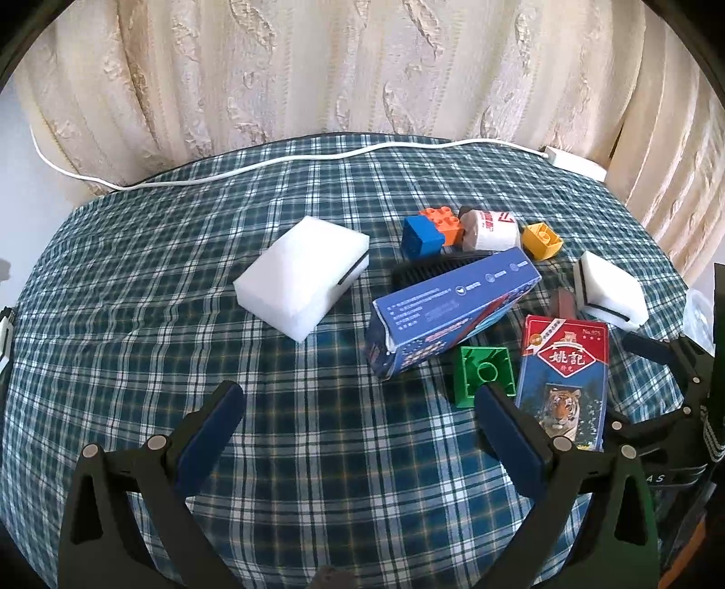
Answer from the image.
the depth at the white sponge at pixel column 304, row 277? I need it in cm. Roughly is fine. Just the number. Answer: 17
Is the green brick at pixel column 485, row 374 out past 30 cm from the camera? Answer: No.
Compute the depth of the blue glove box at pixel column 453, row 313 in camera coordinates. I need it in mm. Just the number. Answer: 119
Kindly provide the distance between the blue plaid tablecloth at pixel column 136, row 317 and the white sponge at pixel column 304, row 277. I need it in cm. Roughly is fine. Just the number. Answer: 16
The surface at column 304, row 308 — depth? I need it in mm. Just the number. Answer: 161
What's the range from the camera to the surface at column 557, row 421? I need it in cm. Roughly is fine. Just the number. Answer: 11
